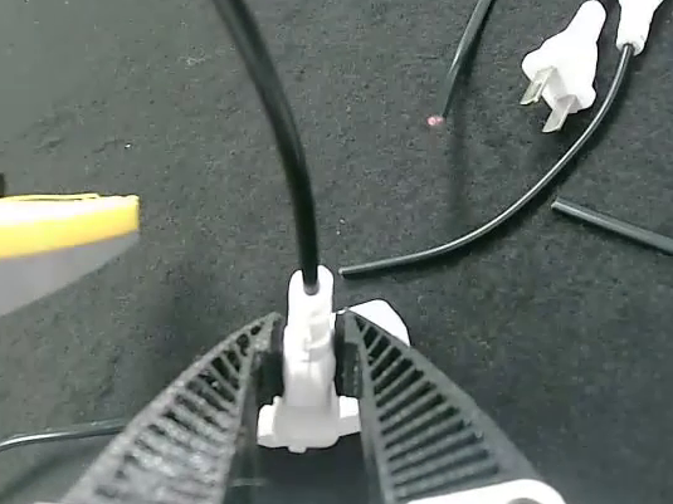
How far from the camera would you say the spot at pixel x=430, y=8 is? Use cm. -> Close to 23.4 cm.
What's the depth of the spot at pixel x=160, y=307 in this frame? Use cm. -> I'd say 21.0 cm.
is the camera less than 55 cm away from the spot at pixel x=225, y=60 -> yes
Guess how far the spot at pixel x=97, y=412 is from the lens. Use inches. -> The spot at pixel x=97, y=412 sits about 7.8 in away.
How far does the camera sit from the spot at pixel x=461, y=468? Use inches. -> 3.4 in or so.
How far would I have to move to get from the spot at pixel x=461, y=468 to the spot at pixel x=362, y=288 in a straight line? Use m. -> Approximately 0.099 m.
